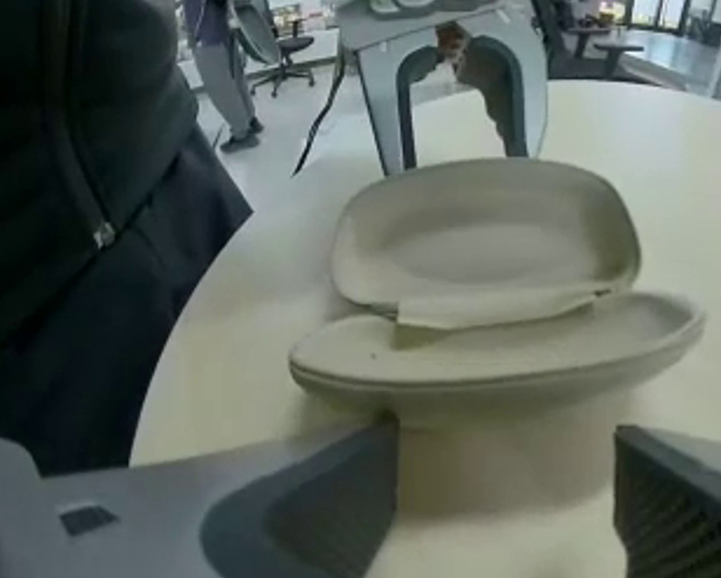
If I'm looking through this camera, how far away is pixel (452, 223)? Maybe 189 millimeters.
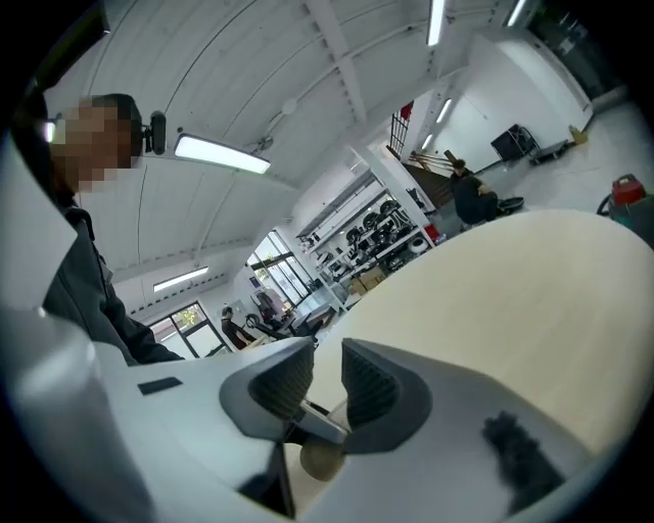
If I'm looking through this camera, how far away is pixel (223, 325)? Maybe 2371 millimeters.
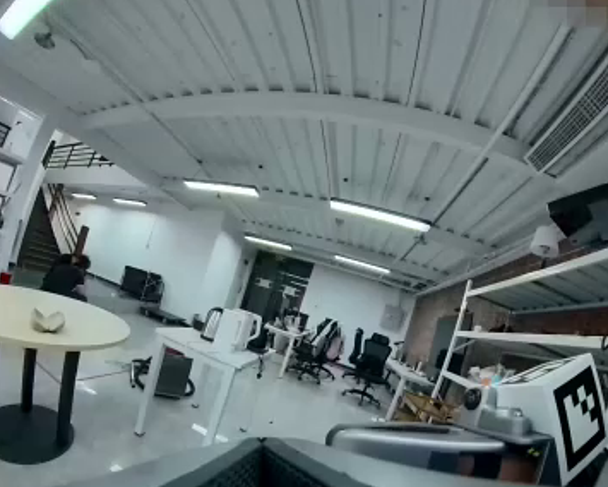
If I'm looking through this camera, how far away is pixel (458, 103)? Maybe 1836 millimeters.
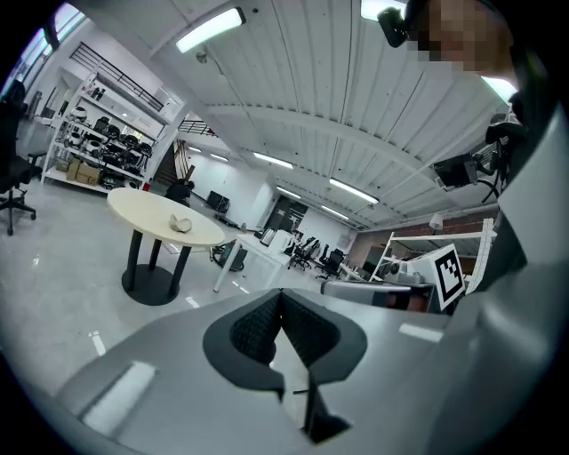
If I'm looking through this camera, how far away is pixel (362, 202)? Maybe 3948 millimeters.
